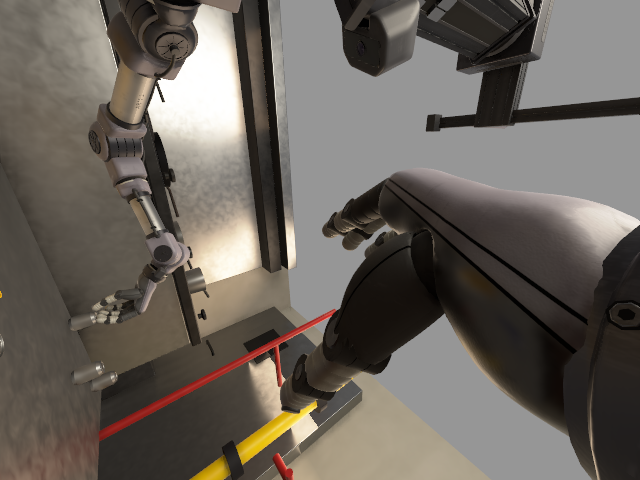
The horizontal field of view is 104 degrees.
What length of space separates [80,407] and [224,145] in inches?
83.45

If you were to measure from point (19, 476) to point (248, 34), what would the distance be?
275.0 centimetres

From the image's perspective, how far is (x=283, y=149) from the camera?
240.9 centimetres

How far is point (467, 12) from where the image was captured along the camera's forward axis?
0.614 metres

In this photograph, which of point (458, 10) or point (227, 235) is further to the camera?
point (227, 235)

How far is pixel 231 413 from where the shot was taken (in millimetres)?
2008

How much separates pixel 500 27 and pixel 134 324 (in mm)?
2242

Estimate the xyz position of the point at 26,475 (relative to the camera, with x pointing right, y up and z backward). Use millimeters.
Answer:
(-744, -597, -633)

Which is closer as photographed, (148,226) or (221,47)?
(148,226)

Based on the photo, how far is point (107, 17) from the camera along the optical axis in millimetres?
1156

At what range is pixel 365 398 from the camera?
7.300ft

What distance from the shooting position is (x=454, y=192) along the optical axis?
0.247 ft

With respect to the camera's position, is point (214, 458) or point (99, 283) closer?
point (99, 283)

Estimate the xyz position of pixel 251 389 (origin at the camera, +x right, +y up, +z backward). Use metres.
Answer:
(-0.605, -1.320, -2.203)

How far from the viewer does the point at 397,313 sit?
0.076 metres

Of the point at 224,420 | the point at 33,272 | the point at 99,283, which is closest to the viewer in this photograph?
the point at 33,272

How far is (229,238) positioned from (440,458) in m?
2.589

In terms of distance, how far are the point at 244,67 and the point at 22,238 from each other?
6.662ft

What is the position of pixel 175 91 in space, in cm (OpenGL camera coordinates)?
(-120.1, 123.4, -207.4)

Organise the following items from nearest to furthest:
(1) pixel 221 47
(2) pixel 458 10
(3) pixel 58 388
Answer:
(2) pixel 458 10 < (3) pixel 58 388 < (1) pixel 221 47

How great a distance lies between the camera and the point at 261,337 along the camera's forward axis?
2.789 metres

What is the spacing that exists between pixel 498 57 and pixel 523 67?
0.142 metres

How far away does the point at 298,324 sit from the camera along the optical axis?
10.408ft
